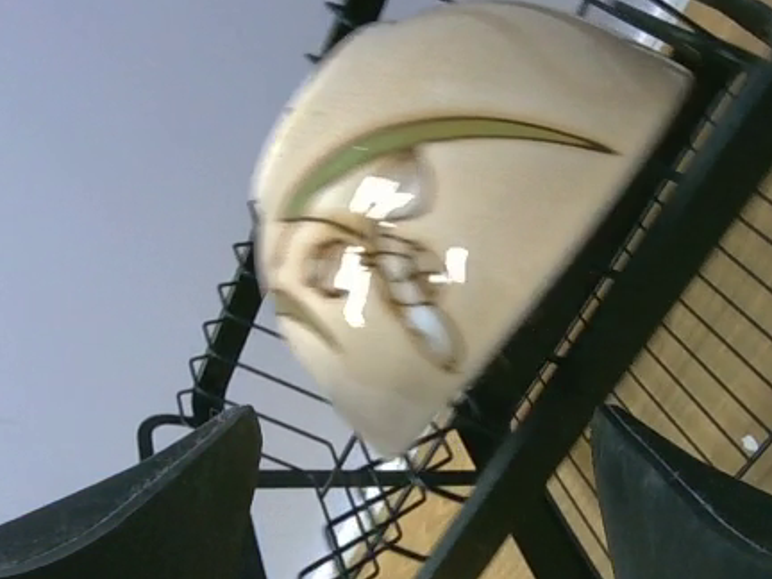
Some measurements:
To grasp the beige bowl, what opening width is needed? about 9.3 cm
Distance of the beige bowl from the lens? about 12.4 cm
